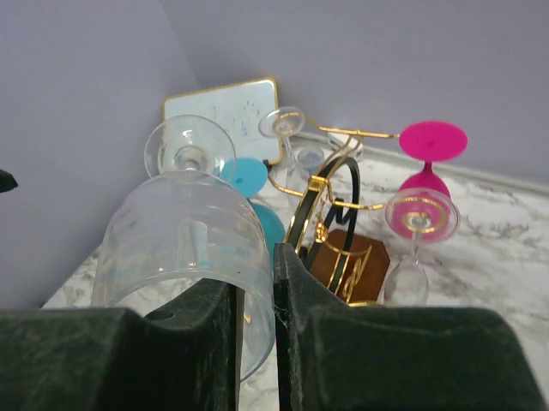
> How much distance separates the camera from the spot at pixel x=320, y=149? Use a full sentence.
The distance between the lens and the spot at pixel x=320, y=149 is 741 mm.
> What distance separates the spot at pixel x=509, y=288 from the camera? Use a full sentence.
The camera's distance to the spot at pixel x=509, y=288 comes out to 518 mm.
> Which object lies further away from the lens, the spot at pixel x=292, y=84 or the spot at pixel x=493, y=236? Use a full sentence.
Of the spot at pixel x=292, y=84 and the spot at pixel x=493, y=236, the one farther from the camera is the spot at pixel x=292, y=84.
> Along the viewing direction, how far away is the spot at pixel x=164, y=60? Use a full sentence.
The spot at pixel x=164, y=60 sits 847 mm from the camera.
> For the spot at pixel x=105, y=67 and the spot at pixel x=92, y=322, whose distance to the camera is larger? Use a full sentence.
Seen from the camera, of the spot at pixel x=105, y=67 and the spot at pixel x=92, y=322 the further one is the spot at pixel x=105, y=67.
> Tell me how far it is between the spot at pixel x=105, y=67 and the spot at pixel x=509, y=288. Use a full sentence.
The estimated distance from the spot at pixel x=509, y=288 to the spot at pixel x=105, y=67 is 877 mm.
> Find the real distance, not the image one, between the spot at pixel x=292, y=84 and the spot at pixel x=164, y=60. Use a full sentence.
The segment joining the spot at pixel x=292, y=84 and the spot at pixel x=164, y=60 has a length of 335 mm.
